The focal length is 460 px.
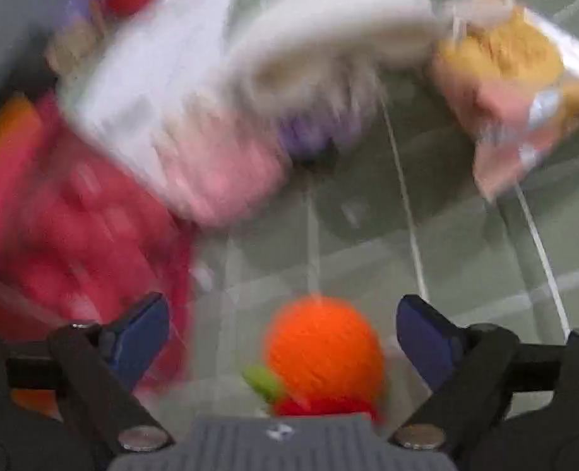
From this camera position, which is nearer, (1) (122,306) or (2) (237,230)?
(1) (122,306)

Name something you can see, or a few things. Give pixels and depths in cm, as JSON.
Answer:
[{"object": "white cloth", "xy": [335, 23], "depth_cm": 16.3}, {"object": "orange knitted ball", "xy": [322, 348], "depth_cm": 14.6}]

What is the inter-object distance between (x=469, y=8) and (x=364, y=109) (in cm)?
7.1

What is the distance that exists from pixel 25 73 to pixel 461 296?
3.243 ft

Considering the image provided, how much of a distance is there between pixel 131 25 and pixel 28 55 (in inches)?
11.82

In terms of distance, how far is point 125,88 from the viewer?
1.831 feet

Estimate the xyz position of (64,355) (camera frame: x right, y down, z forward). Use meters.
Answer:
(-0.043, 0.024, 0.082)

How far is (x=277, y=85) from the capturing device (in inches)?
6.74

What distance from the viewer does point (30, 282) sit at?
175 mm

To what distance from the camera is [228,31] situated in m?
0.457

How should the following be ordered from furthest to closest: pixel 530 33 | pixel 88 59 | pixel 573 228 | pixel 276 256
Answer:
1. pixel 88 59
2. pixel 276 256
3. pixel 530 33
4. pixel 573 228

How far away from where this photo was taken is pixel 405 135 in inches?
9.11

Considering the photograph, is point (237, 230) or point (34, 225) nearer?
point (34, 225)

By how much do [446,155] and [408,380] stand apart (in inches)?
4.11

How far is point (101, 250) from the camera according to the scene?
21.8cm

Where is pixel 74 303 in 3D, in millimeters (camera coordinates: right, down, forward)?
(-93, 31, 191)

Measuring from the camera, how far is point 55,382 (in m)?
0.082

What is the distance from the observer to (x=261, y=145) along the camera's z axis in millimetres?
252
